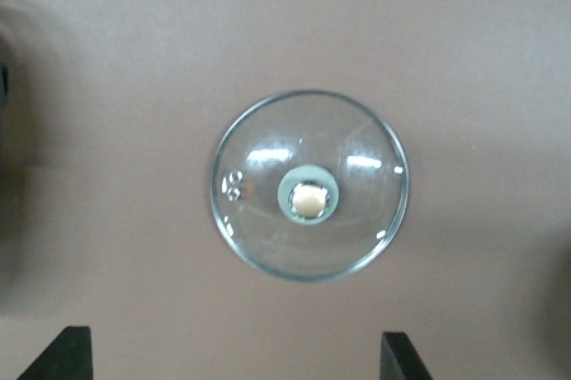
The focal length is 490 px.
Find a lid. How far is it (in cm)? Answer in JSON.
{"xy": [310, 174], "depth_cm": 56.3}
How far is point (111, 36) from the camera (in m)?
0.58
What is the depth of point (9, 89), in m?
0.59
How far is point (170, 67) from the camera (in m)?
0.58
